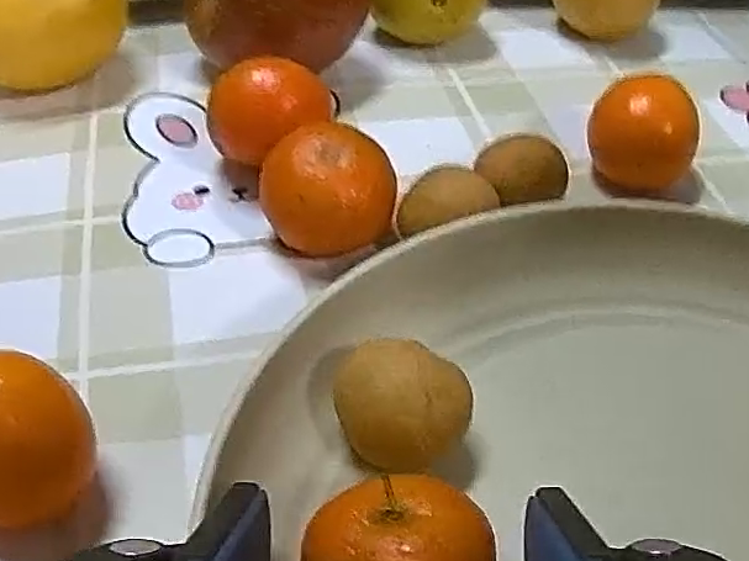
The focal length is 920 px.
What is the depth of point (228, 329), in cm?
23.2
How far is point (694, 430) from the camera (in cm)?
20.5
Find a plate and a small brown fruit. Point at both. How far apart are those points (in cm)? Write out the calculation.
Plate: pixel (657, 303), depth ≈ 23.1 cm
Small brown fruit: pixel (402, 403), depth ≈ 17.7 cm
Gap in the image plane ≈ 6.9 cm
Depth gap = 23.1 - 17.7 = 5.4 cm
Straight-line distance = sqrt(gap in the image plane^2 + depth gap^2) = sqrt(6.9^2 + 5.4^2) = 8.8 cm
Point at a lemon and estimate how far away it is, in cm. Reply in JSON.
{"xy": [42, 16], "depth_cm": 28.5}
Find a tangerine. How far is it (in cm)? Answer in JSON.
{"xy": [396, 560], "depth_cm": 14.0}
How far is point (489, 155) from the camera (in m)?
0.26
